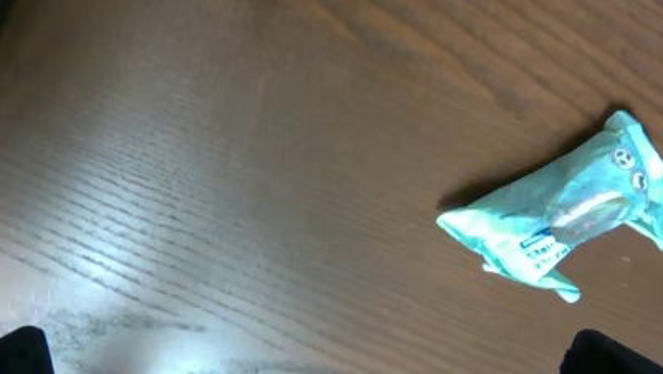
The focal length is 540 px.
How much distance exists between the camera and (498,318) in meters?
0.343

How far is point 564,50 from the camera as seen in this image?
0.309m

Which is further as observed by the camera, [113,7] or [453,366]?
[453,366]

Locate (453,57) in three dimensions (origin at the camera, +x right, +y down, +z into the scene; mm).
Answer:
(67, -72, 299)

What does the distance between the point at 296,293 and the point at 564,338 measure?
7.02 inches

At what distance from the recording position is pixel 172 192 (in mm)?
288

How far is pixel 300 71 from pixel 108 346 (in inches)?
7.45

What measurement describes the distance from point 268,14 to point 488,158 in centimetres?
14.9

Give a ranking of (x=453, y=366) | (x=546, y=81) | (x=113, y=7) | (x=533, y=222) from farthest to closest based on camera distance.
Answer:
(x=453, y=366) > (x=546, y=81) > (x=533, y=222) > (x=113, y=7)

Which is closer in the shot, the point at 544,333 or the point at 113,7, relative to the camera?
the point at 113,7

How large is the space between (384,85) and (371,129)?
0.025 metres

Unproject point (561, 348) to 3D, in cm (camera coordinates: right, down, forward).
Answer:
(14.8, 10.4, 35.6)

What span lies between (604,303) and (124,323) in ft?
0.974

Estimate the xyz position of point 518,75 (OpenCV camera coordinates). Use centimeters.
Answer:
(10.5, -6.3, 30.8)

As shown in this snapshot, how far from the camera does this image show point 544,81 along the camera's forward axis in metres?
0.311

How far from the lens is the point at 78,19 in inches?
10.21

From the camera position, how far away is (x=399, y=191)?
311 millimetres

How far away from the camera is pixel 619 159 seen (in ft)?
0.964

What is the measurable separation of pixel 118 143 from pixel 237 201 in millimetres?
70

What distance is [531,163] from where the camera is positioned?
322 mm

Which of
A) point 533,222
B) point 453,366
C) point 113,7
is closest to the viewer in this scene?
point 113,7

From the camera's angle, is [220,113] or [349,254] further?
[349,254]

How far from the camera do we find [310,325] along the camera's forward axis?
0.321 m
